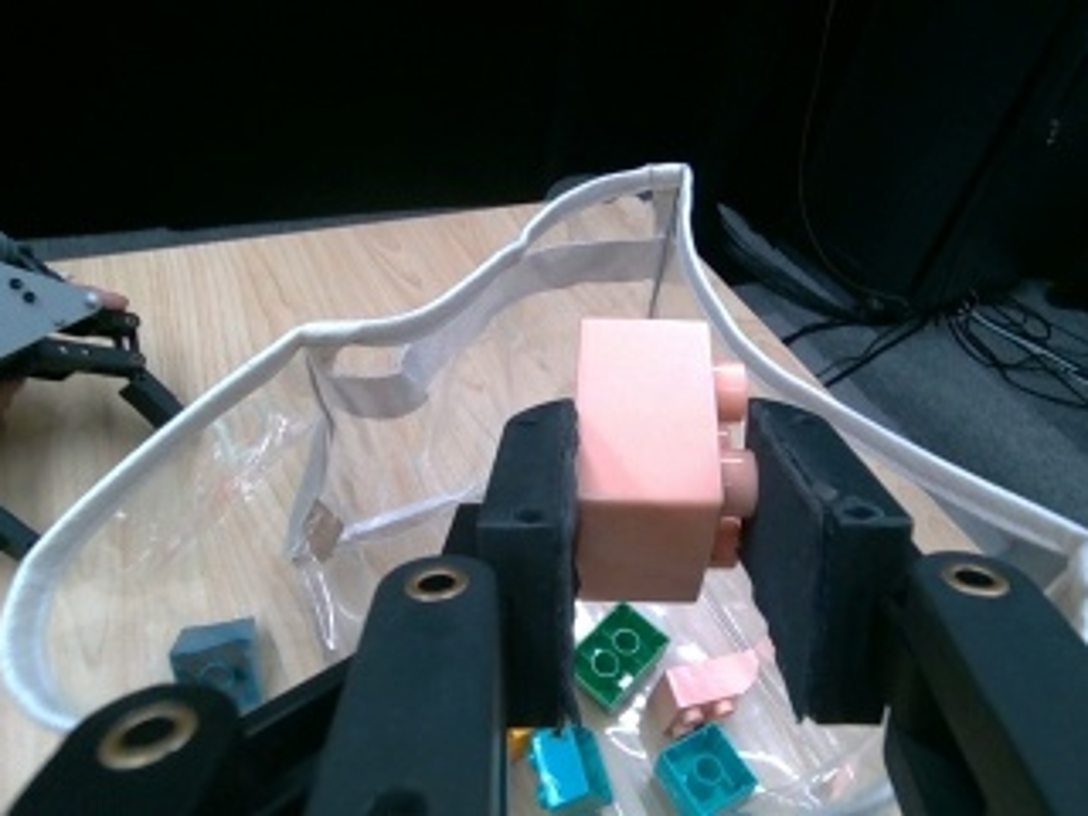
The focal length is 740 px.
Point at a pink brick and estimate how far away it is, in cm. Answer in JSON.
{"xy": [651, 450], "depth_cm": 9.7}
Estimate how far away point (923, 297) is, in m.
1.653
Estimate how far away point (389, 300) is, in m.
0.534
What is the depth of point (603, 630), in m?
0.361
